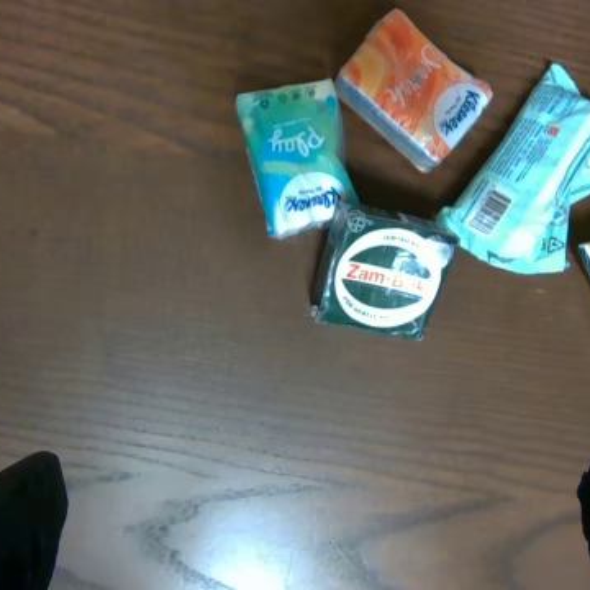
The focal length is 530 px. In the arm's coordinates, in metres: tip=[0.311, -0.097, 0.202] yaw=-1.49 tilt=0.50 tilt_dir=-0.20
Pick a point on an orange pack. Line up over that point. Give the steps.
Orange pack: pixel (420, 99)
Going straight down, the gripper lands at: (262, 361)
Gap right in the picture ≈ 0.080 m
Gap up in the picture ≈ 0.143 m
Picture right, in the arm's axes = (cos(yaw), sin(yaw)) = (cos(-1.49), sin(-1.49)) = (0.081, -0.997)
Picture up, in the arm's axes = (-sin(yaw), cos(yaw)) = (0.997, 0.081)
Move = gap right * picture right + gap up * picture up = 0.080 * (0.081, -0.997) + 0.143 * (0.997, 0.081) = (0.149, -0.068) m
Target = tip + move = (0.311, -0.097) + (0.149, -0.068) = (0.460, -0.165) m
Length of the move = sqrt(0.149^2 + (-0.068)^2) = 0.164 m
Already lined up (within 0.02 m)? 0.164 >= 0.02, so no
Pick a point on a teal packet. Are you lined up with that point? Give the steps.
Teal packet: pixel (572, 146)
Going straight down, the gripper lands at: (262, 361)
Gap right in the picture ≈ 0.164 m
Gap up in the picture ≈ 0.121 m
Picture right, in the arm's axes = (cos(yaw), sin(yaw)) = (cos(-1.49), sin(-1.49)) = (0.081, -0.997)
Picture up, in the arm's axes = (-sin(yaw), cos(yaw)) = (0.997, 0.081)
Move = gap right * picture right + gap up * picture up = 0.164 * (0.081, -0.997) + 0.121 * (0.997, 0.081) = (0.134, -0.154) m
Target = tip + move = (0.311, -0.097) + (0.134, -0.154) = (0.445, -0.251) m
Length of the move = sqrt(0.134^2 + (-0.154)^2) = 0.204 m
Lined up (within 0.02 m)? 0.204 >= 0.02, so no
